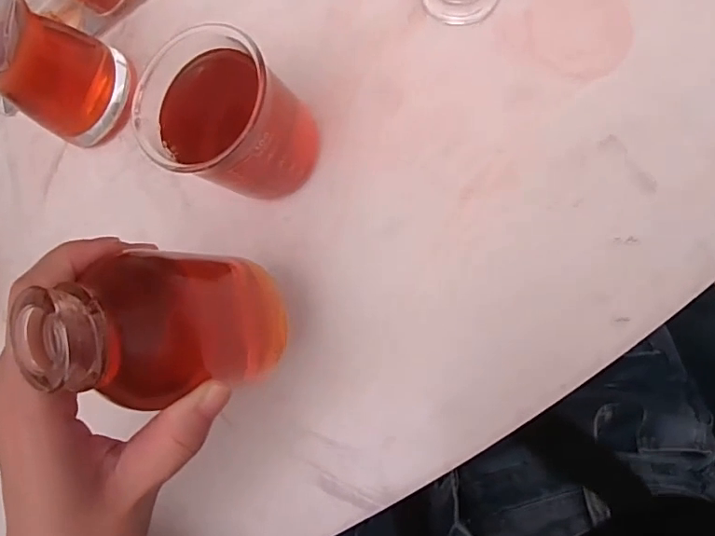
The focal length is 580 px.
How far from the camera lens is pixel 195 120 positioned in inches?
9.27

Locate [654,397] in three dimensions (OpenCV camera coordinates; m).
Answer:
(0.206, 0.100, 0.365)

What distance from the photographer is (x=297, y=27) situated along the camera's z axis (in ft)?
0.869

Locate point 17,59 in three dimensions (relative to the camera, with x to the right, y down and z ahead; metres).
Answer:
(-0.155, -0.082, 0.209)

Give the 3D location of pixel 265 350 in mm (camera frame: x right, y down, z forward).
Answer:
(-37, 33, 222)

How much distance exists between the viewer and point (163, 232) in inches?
10.80

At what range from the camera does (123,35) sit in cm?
28.8

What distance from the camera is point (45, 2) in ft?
0.880

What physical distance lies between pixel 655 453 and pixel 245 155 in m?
0.321

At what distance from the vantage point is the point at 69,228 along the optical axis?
28.8 cm

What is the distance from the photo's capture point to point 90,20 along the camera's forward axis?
0.293m

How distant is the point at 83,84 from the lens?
0.274 meters

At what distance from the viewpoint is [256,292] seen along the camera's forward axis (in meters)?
0.221
